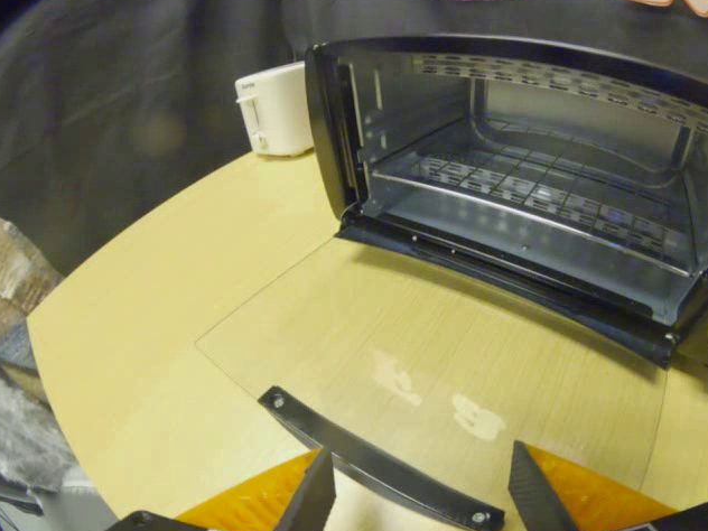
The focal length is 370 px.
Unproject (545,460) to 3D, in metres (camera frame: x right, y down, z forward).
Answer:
(0.068, 0.083, 0.104)

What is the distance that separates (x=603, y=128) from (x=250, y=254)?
391 millimetres

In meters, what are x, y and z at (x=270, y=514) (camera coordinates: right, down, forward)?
(-0.030, 0.081, 0.083)

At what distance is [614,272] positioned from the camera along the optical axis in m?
0.200

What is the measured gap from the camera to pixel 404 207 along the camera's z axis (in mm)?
289

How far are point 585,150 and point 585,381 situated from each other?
0.935 ft

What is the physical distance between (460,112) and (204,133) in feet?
1.853

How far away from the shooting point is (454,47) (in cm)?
15.5

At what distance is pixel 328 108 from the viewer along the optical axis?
0.224m

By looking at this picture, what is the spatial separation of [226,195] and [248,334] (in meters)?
0.290

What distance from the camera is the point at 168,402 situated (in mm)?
225

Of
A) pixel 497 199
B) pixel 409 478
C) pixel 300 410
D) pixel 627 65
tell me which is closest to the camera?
pixel 627 65

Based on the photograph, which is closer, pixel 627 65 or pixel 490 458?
pixel 627 65

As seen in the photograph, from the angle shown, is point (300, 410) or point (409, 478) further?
point (300, 410)

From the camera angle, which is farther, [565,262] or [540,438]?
[565,262]

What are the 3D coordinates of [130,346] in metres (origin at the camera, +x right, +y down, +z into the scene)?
(-0.207, 0.073, 0.281)

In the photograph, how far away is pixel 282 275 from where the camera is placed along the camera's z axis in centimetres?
31.0

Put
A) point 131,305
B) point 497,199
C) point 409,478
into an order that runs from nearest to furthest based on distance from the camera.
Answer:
point 409,478 < point 497,199 < point 131,305

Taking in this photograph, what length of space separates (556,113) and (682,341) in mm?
310

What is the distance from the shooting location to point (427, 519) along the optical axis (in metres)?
0.135

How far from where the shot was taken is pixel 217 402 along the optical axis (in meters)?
0.218

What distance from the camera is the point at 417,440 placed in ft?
0.568

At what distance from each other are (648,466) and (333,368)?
204 millimetres
